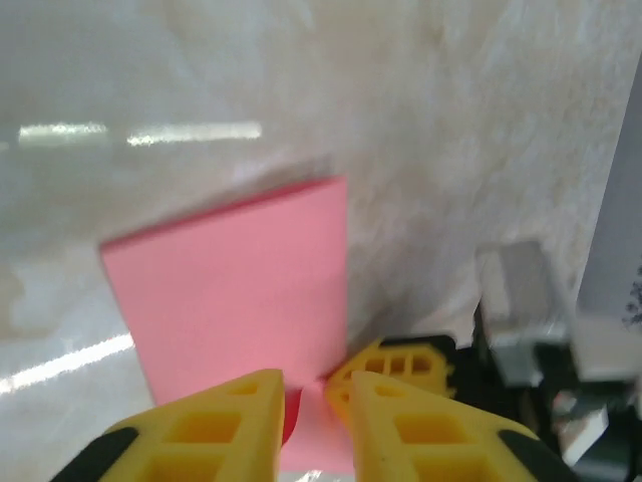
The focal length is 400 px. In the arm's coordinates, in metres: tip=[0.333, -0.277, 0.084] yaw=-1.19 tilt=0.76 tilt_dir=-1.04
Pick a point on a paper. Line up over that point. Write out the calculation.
Paper: pixel (241, 281)
Spot straight below the gripper: (188, 293)
Error right in the image ~ 0.022 m
Error up in the image ~ -0.002 m
Image right, in the arm's axes = (cos(yaw), sin(yaw)) = (cos(-1.19), sin(-1.19)) = (0.372, -0.928)
Image up, in the arm's axes = (-sin(yaw), cos(yaw)) = (0.928, 0.372)
Move = error right * image right + error up * image up = 0.022 * (0.372, -0.928) + (-0.002) * (0.928, 0.372) = (0.006, -0.021) m
Goal = tip + move = (0.333, -0.277) + (0.006, -0.021) = (0.339, -0.298) m
Length of the move = sqrt(0.006**2 + (-0.021)**2) = 0.022 m
Lined up already (within 0.02 m)? 0.022 >= 0.02, so no
